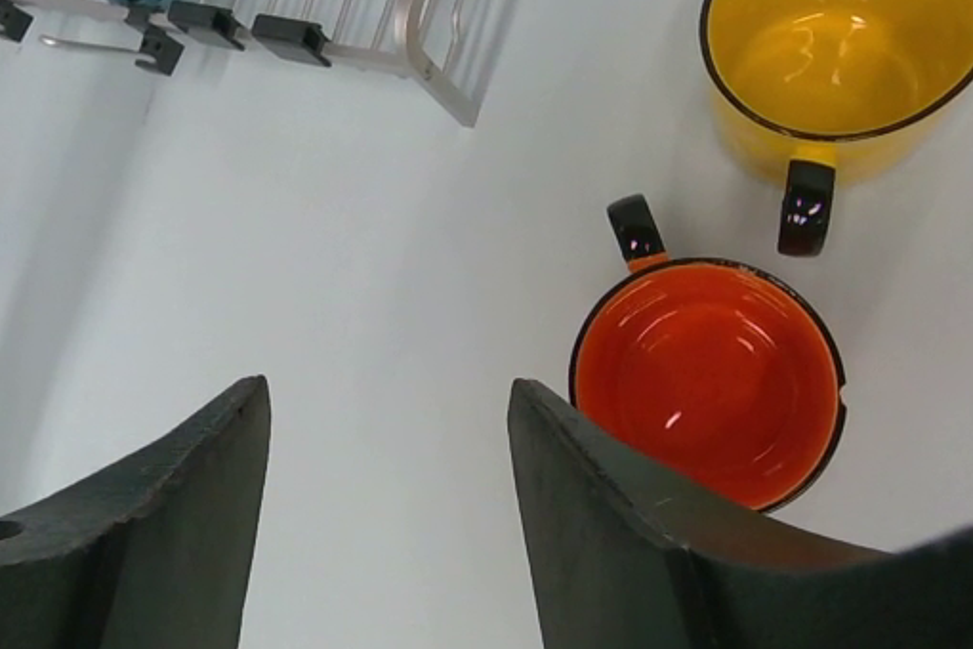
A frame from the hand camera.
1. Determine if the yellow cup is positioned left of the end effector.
No
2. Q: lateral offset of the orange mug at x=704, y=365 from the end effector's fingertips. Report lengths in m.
Right: 0.134 m
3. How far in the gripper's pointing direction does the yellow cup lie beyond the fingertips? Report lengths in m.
Roughly 0.201 m
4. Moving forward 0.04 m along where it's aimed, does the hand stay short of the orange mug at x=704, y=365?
Yes
